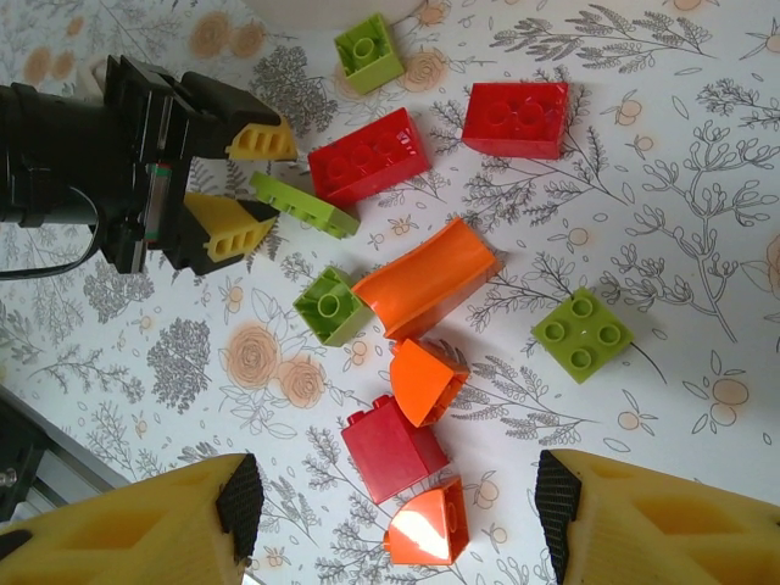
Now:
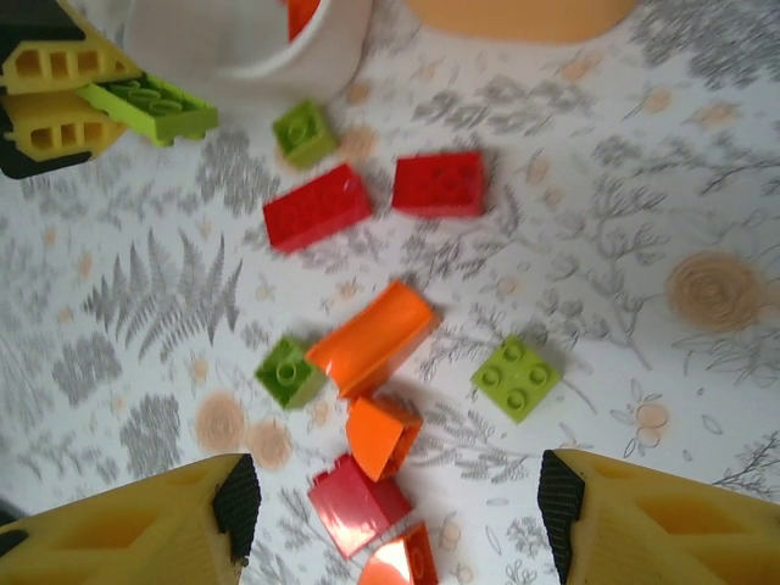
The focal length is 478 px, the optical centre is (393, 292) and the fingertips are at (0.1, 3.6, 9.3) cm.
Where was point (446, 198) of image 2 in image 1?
[523, 133]
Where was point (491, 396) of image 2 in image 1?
[552, 352]
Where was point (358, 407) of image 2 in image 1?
[406, 349]
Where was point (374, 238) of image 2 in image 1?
[436, 173]
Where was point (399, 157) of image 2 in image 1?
[474, 83]
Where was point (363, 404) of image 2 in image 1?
[411, 345]
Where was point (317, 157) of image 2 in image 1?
[380, 83]
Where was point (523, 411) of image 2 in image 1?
[586, 371]
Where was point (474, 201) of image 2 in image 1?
[554, 140]
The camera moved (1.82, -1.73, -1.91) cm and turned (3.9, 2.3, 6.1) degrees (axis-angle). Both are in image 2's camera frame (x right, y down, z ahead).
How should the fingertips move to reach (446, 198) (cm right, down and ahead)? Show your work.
Same point in image 1: (523, 133)
Lens distortion: small
Corrected for the turn = (523, 133) rotated by (-3.9, -2.3, -6.1) degrees = (485, 158)
Parallax in y = 158 - 198 = -40 px
Pixels from centre = 158 - 292 = -134 px
Depth = (focal length * move down - pixels from centre * move ahead) / parallax = (478 * (-1.73) - (-134) * (-1.91)) / (-40) = (-826.94 - 255.94) / (-40) = -1082.88 / (-40) = 27.1 cm
Right of the camera = (x - centre x) * depth / focal length = (446 - 393) * 27.1 / 478 = 3.0 cm
Down from the camera = (y - centre y) * depth / focal length = (198 - 292) * 27.1 / 478 = -5.3 cm
Offset = (right, down, depth) - fingertips = (3.0, -5.3, 27.1) - (0.1, 3.6, 9.3) = (2.9, -8.9, 17.8) cm
Is that point where the fingertips would close? no
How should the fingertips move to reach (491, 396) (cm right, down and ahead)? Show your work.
Same point in image 1: (552, 352)
Lens distortion: small
Corrected for the turn = (552, 352) rotated by (-3.9, -2.3, -6.1) degrees = (540, 368)
Parallax in x = 540 - 491 = 49 px
Pixels from centre = 540 - 393 = 147 px
Depth = (focal length * move right - pixels from centre * move ahead) / parallax = (478 * 1.82 - 147 * (-1.91)) / 49 = (869.96 - (-280.77)) / 49 = 1150.73 / 49 = 23.5 cm
Right of the camera = (x - centre x) * depth / focal length = (491 - 393) * 23.5 / 478 = 4.8 cm
Down from the camera = (y - centre y) * depth / focal length = (396 - 292) * 23.5 / 478 = 5.1 cm
Offset = (right, down, depth) - fingertips = (4.8, 5.1, 23.5) - (0.1, 3.6, 9.3) = (4.7, 1.5, 14.2) cm
Is that point where the fingertips would close? no
